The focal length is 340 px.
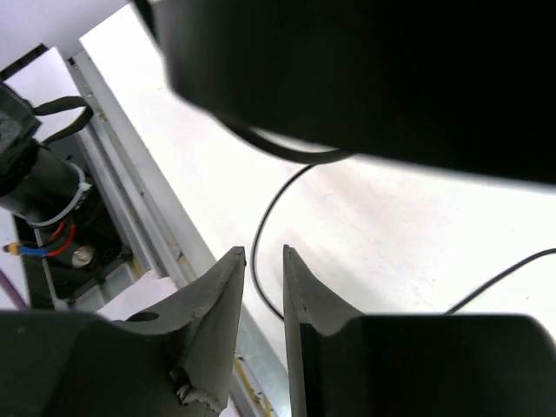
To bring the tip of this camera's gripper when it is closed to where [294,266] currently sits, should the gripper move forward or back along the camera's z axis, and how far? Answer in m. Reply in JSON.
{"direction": "back", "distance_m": 0.037}

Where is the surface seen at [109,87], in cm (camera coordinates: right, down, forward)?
(-20.2, -15.1, 40.4)

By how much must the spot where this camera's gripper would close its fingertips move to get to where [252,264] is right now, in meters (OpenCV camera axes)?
(-0.013, 0.020, 0.097)

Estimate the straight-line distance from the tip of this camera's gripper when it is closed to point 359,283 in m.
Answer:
0.095

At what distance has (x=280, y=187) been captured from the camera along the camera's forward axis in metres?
0.269

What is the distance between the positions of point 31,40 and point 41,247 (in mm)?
357

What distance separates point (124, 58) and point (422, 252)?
0.415 metres

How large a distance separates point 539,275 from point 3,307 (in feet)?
1.348

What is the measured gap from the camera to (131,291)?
26.7 cm

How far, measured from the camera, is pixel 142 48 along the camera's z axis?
0.422 m

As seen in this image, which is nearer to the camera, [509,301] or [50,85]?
[509,301]

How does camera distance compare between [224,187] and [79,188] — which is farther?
[79,188]

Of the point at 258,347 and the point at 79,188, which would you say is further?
the point at 79,188

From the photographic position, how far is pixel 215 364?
76 mm

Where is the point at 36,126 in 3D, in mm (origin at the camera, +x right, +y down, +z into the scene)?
(-192, -69, 267)

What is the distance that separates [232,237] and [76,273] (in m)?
0.141

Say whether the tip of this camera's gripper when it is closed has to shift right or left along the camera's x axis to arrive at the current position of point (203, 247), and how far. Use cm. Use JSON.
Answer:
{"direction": "left", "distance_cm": 5.3}

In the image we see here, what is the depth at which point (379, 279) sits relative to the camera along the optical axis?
21.6cm

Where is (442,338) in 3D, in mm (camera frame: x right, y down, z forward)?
(16, 12, 32)

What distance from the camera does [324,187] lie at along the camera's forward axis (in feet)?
0.844

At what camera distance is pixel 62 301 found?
0.278m

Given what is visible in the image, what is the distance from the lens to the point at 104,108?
1.316 feet

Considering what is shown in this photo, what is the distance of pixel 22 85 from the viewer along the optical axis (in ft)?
1.516

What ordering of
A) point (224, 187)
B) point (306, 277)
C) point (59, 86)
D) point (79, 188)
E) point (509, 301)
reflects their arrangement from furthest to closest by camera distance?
1. point (59, 86)
2. point (79, 188)
3. point (224, 187)
4. point (509, 301)
5. point (306, 277)

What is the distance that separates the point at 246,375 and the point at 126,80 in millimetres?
357

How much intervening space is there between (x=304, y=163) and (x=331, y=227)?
0.059 m

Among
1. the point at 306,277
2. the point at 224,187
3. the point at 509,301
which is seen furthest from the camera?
the point at 224,187
